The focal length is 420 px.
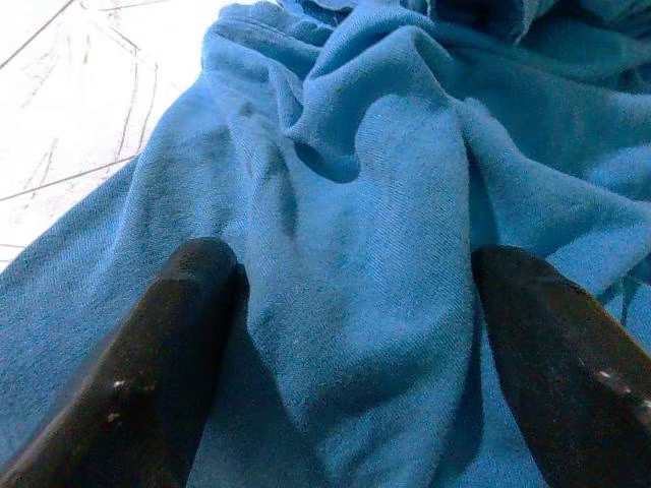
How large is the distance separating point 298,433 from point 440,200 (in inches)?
2.21

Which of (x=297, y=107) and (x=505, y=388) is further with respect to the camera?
(x=297, y=107)

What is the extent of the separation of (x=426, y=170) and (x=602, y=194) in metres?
0.047

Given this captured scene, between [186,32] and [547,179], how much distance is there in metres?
0.155

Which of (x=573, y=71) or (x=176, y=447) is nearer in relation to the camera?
(x=176, y=447)

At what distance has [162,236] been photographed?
0.337 ft

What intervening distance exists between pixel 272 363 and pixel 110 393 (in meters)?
0.031

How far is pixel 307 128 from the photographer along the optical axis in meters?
0.110

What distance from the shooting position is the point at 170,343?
6.3 centimetres

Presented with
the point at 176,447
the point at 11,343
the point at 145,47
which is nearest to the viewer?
the point at 176,447

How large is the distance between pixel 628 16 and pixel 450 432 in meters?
0.137

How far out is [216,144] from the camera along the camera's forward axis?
121mm

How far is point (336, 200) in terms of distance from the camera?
0.344 feet

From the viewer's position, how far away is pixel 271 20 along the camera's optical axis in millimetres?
150

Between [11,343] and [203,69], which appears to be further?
[203,69]

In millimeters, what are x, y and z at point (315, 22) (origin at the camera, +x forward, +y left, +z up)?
(146, 5, 79)

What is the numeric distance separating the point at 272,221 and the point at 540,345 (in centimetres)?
6.1

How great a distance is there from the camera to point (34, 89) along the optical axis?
0.485 ft

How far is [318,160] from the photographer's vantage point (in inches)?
4.45

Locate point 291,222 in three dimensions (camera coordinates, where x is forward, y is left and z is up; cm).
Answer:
(10.1, 0.9, 0.6)

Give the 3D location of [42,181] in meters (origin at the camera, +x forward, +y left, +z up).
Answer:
(0.126, 0.088, 0.020)

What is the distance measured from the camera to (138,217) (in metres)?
0.103

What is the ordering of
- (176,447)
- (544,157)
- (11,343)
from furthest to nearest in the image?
(544,157)
(11,343)
(176,447)
